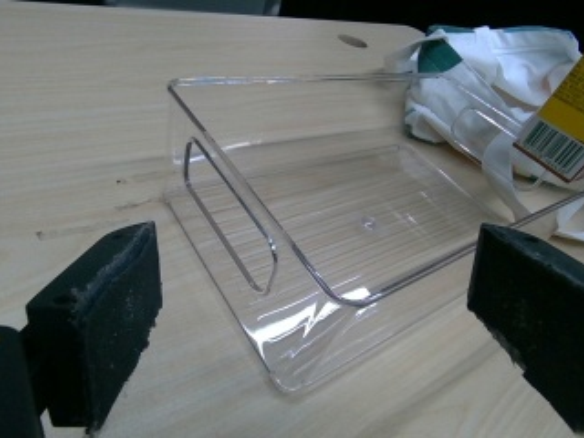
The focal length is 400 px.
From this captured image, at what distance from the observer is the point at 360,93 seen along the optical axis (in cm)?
47.0

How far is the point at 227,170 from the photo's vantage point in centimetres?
17.8

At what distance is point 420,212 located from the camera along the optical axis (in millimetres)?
327

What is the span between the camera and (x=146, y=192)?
10.21 inches

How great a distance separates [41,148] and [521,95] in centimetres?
51.7

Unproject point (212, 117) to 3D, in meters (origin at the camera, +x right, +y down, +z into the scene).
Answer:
(-0.070, -0.089, 0.347)

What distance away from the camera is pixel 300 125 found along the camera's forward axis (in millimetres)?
377

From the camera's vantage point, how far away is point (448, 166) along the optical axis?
39.7 cm

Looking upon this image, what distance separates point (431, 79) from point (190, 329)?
36.3cm

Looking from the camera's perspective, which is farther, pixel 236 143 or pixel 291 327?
pixel 236 143

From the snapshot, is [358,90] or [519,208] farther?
[358,90]

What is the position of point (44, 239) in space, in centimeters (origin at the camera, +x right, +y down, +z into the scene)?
(-13.6, 1.2, 21.2)

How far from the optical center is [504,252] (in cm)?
8.9

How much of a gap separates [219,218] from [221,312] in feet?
0.23

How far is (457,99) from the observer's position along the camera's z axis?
1.316 feet

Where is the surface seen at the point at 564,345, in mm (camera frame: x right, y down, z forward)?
(51, 24, 75)

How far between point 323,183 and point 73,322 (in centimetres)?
26.9

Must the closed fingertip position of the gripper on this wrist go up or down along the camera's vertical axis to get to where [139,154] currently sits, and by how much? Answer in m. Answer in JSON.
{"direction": "up", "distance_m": 0.055}

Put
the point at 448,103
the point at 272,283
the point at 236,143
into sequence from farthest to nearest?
the point at 448,103
the point at 236,143
the point at 272,283

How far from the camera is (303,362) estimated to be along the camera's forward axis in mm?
200

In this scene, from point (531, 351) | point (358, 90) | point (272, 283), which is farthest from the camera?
point (358, 90)

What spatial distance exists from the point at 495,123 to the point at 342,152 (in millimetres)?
153

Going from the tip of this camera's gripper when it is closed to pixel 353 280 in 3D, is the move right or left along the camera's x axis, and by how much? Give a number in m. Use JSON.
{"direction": "right", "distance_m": 0.032}

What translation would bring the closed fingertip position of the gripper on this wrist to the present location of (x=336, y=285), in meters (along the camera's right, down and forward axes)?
(0.021, 0.034, 0.132)

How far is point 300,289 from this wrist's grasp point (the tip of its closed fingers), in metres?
0.05

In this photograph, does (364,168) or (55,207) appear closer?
(55,207)

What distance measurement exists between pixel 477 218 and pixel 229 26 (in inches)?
15.06
